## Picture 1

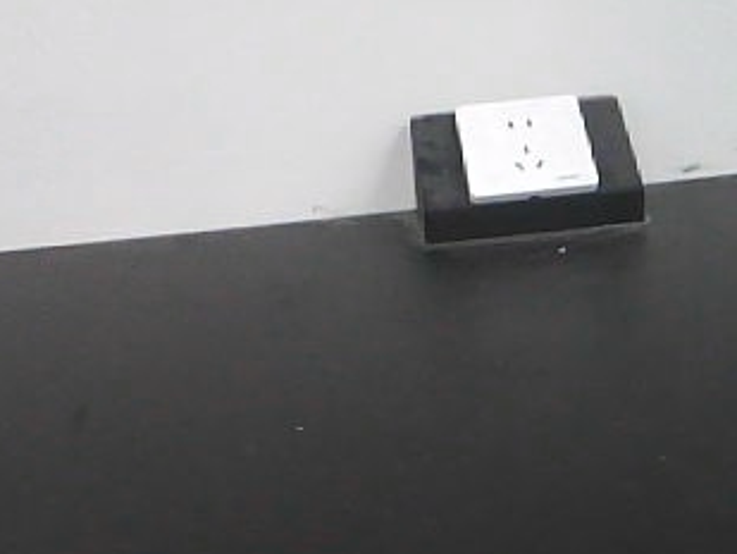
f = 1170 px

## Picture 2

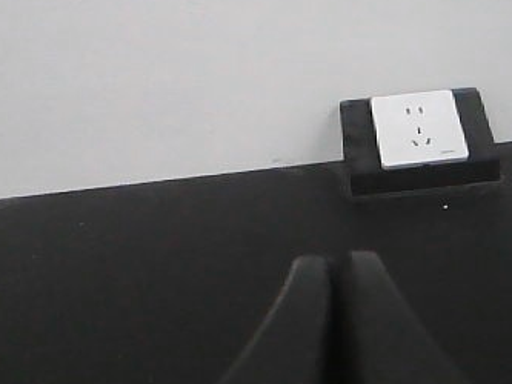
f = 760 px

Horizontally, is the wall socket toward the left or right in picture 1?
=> right
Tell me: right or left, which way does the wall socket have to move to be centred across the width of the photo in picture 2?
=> left
